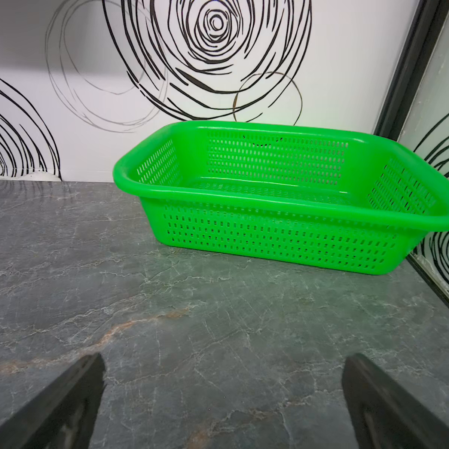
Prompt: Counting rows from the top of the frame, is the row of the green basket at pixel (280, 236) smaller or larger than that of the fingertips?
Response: The row number is smaller for the green basket at pixel (280, 236).

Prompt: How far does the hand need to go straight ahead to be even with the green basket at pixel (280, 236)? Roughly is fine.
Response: 0.17 m in the pointing direction.

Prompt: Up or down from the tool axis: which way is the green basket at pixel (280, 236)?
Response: Go down.

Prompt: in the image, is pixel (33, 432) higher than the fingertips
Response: No.

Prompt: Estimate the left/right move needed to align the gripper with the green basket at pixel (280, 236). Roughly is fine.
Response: Just about 0.06 m to the right.

